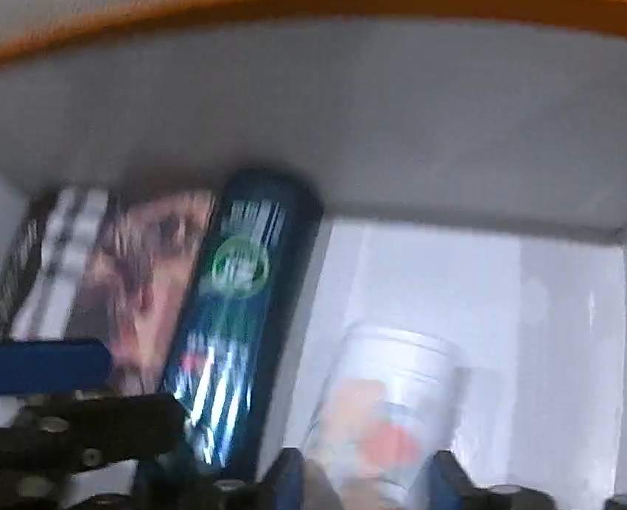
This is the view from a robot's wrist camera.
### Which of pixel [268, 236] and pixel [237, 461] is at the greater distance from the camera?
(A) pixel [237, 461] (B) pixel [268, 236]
(B) pixel [268, 236]

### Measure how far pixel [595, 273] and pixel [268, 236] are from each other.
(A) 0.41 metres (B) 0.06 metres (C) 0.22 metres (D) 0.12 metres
(D) 0.12 metres

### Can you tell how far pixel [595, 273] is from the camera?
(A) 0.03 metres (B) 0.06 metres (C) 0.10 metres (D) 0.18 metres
(D) 0.18 metres

